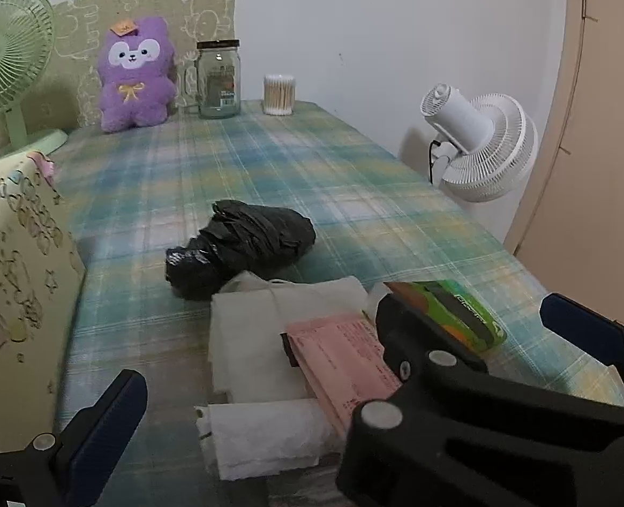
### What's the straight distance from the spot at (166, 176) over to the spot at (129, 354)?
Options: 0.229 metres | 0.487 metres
0.229 metres

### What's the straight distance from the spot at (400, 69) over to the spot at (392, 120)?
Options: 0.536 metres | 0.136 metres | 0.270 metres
0.136 metres

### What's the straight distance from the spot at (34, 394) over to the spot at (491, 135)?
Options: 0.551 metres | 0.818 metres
0.818 metres

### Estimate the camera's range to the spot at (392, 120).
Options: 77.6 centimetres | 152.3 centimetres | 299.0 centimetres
77.6 centimetres

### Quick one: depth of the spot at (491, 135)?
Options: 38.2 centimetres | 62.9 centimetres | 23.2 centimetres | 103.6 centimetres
62.9 centimetres

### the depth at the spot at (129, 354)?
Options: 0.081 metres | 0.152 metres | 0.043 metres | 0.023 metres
0.152 metres

